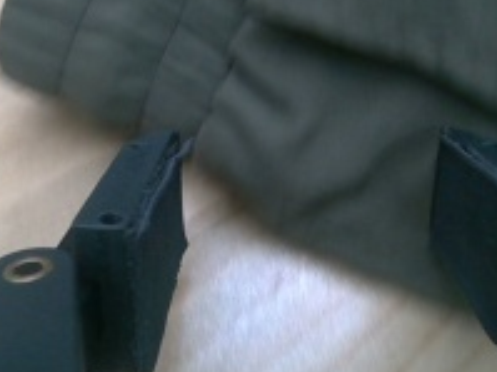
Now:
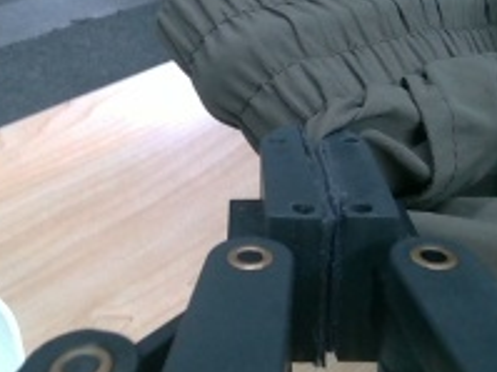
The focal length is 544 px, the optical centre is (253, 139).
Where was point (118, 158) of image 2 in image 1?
out of view
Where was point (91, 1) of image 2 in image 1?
out of view
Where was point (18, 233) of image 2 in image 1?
out of view
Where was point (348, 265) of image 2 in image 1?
on the gripper
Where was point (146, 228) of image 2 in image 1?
out of view
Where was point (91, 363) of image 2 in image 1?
on the gripper
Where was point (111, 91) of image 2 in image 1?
out of view
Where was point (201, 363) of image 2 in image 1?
on the gripper
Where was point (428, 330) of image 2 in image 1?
on the gripper
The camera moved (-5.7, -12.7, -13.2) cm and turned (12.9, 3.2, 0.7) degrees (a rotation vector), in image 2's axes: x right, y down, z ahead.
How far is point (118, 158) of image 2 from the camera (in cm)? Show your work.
Same point in image 1: out of view, so can't triangulate
Depth ≈ 39.0 cm
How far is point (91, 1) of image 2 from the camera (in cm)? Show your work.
Same point in image 1: out of view, so can't triangulate
Depth ≈ 161.7 cm
